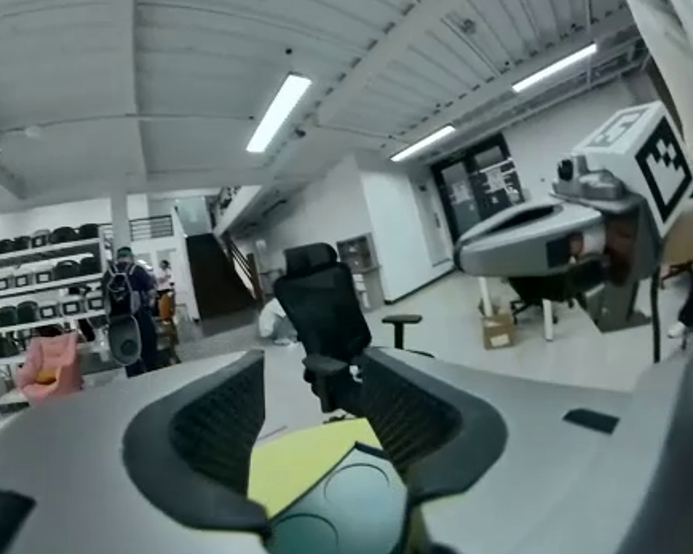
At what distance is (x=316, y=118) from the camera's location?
245.4 cm

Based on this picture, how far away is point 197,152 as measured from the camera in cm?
251.5

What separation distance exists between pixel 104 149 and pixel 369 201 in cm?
382.4

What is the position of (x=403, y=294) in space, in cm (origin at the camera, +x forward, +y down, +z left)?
(432.3, 32.2, -100.6)

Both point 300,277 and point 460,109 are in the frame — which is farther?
point 460,109

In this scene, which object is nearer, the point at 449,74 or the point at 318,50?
the point at 318,50

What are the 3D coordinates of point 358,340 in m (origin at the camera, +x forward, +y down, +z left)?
(1.436, 0.378, -0.073)

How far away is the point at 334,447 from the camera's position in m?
0.452

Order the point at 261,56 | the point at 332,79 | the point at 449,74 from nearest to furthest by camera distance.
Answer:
the point at 261,56 < the point at 332,79 < the point at 449,74

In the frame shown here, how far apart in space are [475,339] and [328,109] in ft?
9.320

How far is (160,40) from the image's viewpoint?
0.869m

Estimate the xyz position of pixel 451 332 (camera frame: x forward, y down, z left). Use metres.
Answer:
(2.520, 0.608, -1.105)

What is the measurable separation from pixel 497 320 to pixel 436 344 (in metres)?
0.637

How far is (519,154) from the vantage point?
3786 millimetres

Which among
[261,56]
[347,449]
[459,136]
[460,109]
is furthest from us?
[459,136]

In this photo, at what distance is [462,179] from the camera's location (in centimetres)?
475.8

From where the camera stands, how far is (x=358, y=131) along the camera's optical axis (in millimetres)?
3126

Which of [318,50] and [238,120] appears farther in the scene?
[238,120]

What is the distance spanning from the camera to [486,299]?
209.5cm

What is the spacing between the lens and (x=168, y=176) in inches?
106.81

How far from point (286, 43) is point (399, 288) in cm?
383.9

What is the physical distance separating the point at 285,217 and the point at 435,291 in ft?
12.003

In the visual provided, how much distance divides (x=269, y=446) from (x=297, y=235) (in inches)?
200.84
